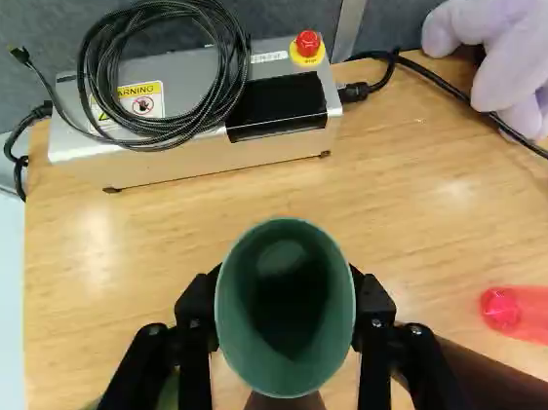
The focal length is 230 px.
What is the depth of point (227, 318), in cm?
12.3
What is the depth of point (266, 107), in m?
0.280
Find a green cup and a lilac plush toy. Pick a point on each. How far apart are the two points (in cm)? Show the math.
Green cup: at (270, 309), depth ≈ 18.0 cm
Lilac plush toy: at (529, 21), depth ≈ 26.7 cm
Offset across the image ≈ 44.1 cm
Depth offset = 26.7 - 18.0 = 8.7 cm
Straight-line distance = sqrt(offset across the image^2 + depth offset^2) = sqrt(44.1^2 + 8.7^2) = 44.9 cm
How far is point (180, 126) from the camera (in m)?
0.251
